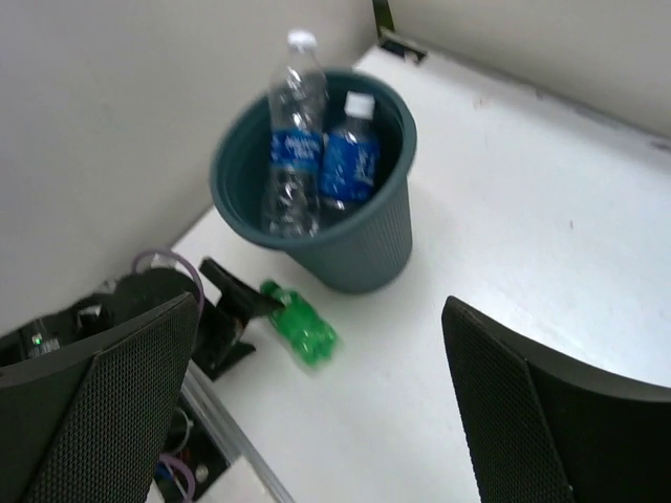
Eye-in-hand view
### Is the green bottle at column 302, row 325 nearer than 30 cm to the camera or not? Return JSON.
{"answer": false}

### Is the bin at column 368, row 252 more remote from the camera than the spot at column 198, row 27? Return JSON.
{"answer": false}

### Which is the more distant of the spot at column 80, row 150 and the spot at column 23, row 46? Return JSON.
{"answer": "spot at column 80, row 150"}

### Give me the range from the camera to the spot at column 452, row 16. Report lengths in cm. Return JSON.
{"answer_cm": 68.9}

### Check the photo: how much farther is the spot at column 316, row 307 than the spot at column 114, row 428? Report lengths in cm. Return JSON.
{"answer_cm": 53.7}

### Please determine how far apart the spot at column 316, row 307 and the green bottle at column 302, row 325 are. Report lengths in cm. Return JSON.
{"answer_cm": 7.4}

